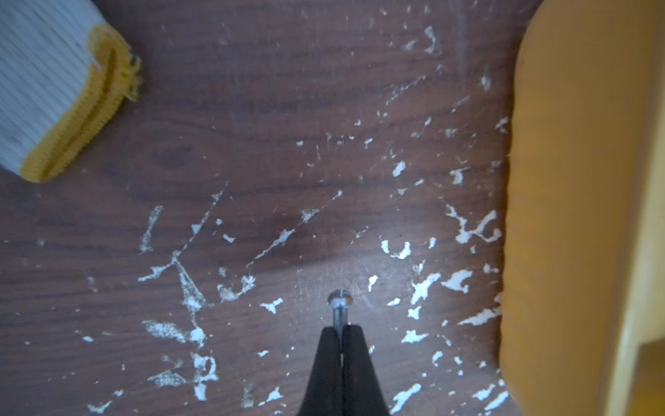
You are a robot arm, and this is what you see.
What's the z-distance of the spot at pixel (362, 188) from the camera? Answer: 121 millimeters.
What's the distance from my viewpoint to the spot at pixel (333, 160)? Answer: 117 millimeters.
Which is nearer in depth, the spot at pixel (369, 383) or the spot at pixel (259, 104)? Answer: The spot at pixel (369, 383).
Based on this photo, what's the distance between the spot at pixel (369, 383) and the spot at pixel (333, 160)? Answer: 85 millimeters.
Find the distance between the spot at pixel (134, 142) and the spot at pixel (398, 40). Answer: 129 millimeters.
